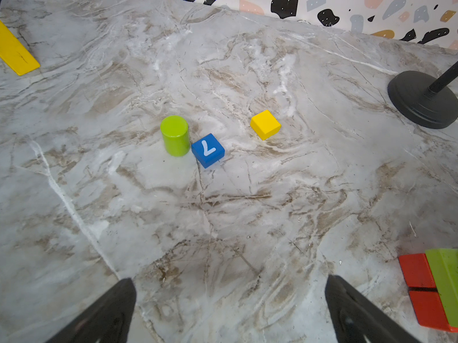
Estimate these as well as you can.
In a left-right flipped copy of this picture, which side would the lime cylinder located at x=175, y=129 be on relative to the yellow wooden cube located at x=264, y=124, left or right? Right.
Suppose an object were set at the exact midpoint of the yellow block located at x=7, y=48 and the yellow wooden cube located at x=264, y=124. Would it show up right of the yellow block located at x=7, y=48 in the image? Yes.
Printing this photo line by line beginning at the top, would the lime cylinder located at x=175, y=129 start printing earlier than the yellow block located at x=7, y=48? No.
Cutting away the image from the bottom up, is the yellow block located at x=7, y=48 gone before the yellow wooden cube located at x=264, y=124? No.
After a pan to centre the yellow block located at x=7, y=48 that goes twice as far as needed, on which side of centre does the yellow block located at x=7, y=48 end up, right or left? Right.
